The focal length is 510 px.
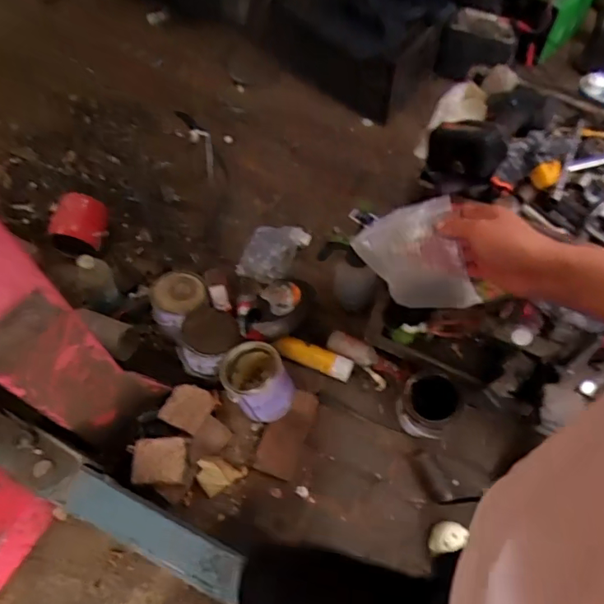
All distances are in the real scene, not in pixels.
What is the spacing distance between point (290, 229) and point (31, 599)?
1169 mm

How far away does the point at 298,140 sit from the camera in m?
1.759

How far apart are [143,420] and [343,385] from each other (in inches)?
21.10

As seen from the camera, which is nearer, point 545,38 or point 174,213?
point 174,213

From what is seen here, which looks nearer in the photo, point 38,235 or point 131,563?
point 131,563

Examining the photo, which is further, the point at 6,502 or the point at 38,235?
the point at 38,235

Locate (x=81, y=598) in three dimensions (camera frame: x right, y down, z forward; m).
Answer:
(-0.494, 0.666, 1.149)

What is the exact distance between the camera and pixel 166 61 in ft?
5.950

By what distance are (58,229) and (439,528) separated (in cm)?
126.6

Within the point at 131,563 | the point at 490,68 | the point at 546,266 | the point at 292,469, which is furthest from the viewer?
the point at 292,469

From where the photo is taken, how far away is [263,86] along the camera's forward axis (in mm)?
1837

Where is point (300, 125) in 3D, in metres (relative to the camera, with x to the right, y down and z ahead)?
(-0.004, -0.612, 1.775)

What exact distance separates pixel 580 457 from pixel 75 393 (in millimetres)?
968

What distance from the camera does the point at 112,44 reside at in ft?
5.721

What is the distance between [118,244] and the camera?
5.093ft

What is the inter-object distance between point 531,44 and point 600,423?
211.8 centimetres

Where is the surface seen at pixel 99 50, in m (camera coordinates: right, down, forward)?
(-0.694, -0.864, 1.759)

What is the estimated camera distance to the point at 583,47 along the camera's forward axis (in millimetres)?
2196

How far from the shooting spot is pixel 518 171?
866 mm

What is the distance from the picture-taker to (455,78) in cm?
199.1

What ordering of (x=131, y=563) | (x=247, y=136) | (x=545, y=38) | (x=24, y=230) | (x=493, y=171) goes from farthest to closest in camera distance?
(x=545, y=38) → (x=247, y=136) → (x=24, y=230) → (x=131, y=563) → (x=493, y=171)

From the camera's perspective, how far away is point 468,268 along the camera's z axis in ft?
1.758

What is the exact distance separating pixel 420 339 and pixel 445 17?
3.783ft
